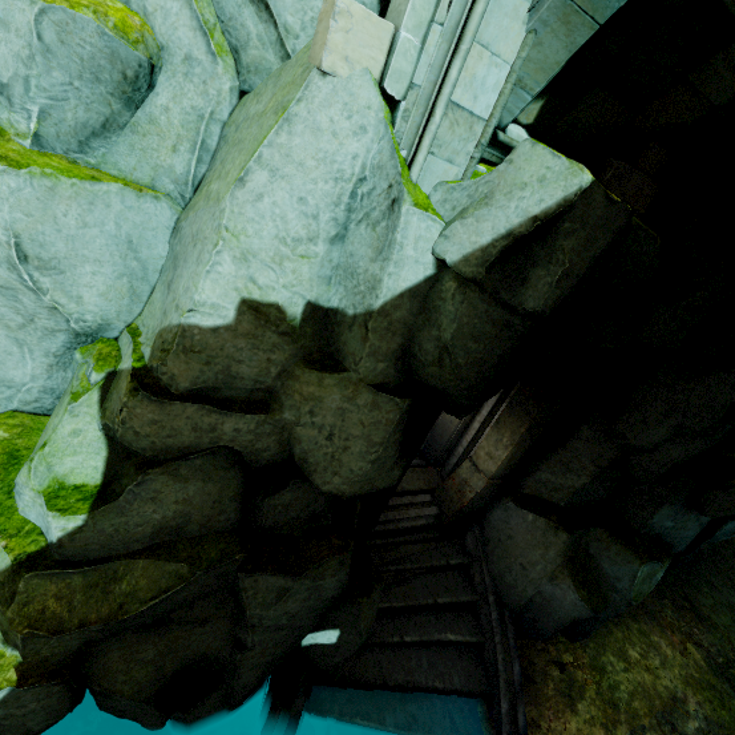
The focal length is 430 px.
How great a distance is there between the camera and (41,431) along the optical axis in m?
4.86

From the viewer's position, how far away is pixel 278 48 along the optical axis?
154 inches

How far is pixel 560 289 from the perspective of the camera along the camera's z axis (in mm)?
3484

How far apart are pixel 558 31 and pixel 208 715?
895 cm

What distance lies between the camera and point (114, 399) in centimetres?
407

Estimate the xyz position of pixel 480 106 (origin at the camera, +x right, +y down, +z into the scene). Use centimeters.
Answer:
(94, -215, 358)

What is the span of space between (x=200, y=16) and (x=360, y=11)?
1.78m

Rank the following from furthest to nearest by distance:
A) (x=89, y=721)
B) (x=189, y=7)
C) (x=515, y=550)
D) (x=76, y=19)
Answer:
(x=515, y=550), (x=89, y=721), (x=189, y=7), (x=76, y=19)

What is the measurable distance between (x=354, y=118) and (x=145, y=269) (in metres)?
2.62

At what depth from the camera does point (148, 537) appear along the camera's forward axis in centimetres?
431

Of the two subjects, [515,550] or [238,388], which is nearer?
[238,388]

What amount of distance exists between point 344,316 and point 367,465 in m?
1.68

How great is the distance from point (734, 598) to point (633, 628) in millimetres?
4718

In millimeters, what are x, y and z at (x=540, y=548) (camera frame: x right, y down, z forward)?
(3297, 3446, 7872)

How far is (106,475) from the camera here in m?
4.28

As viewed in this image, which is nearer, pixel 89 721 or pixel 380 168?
pixel 380 168

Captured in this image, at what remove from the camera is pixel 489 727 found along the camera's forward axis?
280 inches

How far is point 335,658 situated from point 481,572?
3454 mm

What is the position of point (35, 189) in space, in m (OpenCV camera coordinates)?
(-2.69, -1.44, 3.59)

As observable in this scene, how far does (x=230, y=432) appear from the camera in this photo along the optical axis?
14.1 ft

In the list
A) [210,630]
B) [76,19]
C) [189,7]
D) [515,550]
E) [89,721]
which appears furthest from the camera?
[515,550]

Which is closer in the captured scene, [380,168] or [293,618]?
[380,168]

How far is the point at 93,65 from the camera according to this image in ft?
12.3
